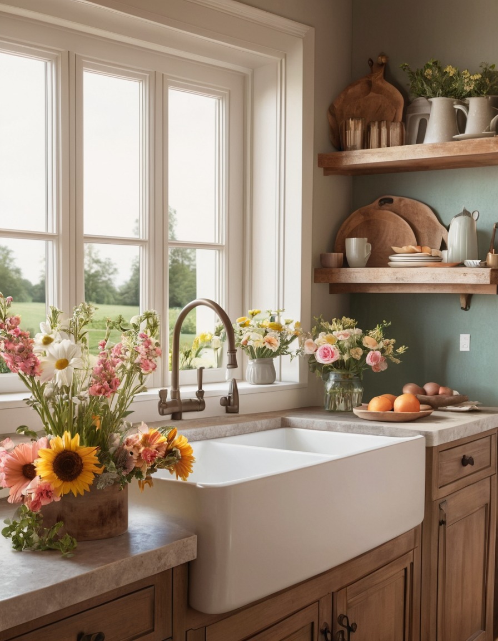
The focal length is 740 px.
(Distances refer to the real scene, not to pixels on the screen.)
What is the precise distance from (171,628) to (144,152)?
184cm

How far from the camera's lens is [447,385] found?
3.19 meters

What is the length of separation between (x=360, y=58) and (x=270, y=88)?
514mm

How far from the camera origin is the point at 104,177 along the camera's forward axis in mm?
2711

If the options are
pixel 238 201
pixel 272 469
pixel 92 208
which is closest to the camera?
pixel 272 469

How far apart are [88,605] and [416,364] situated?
2.20m

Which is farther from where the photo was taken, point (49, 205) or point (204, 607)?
point (49, 205)

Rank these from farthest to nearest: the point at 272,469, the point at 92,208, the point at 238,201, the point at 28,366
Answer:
the point at 238,201, the point at 92,208, the point at 272,469, the point at 28,366

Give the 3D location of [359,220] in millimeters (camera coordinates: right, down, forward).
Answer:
(495, -448, 3291)

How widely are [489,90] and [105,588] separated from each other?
97.3 inches

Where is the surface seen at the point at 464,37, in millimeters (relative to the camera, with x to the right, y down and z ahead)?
(901, -1182, 3082)

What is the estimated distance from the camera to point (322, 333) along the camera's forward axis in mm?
2848

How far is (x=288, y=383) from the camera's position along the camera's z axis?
10.0ft

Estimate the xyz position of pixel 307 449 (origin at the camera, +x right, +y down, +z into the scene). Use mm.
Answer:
(214, 469, 2686)

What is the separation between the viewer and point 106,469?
1.47 metres

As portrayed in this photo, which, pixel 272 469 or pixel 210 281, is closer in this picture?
pixel 272 469

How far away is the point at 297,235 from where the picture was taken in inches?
121

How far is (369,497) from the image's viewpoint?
2.03 meters

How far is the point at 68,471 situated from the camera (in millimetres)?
1385

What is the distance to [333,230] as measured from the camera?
3.27 m

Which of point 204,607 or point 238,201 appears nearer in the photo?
point 204,607

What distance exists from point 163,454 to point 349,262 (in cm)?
184

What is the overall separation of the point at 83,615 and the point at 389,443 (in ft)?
3.71
